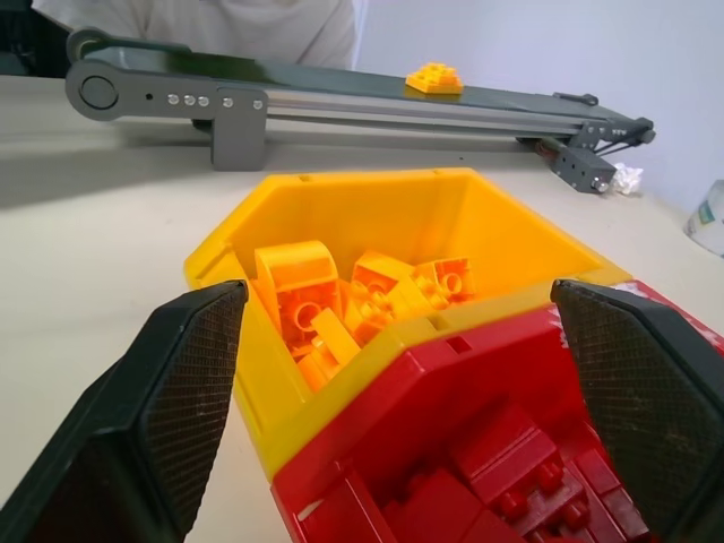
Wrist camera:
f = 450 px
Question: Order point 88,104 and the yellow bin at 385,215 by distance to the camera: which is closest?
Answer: The yellow bin at 385,215

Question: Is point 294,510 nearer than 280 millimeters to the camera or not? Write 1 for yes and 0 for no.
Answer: 1

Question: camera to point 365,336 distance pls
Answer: ~208 millimeters

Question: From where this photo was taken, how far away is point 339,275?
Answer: ~256 millimeters

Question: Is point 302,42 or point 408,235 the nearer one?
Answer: Point 408,235

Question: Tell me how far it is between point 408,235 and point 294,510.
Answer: ~180 millimeters

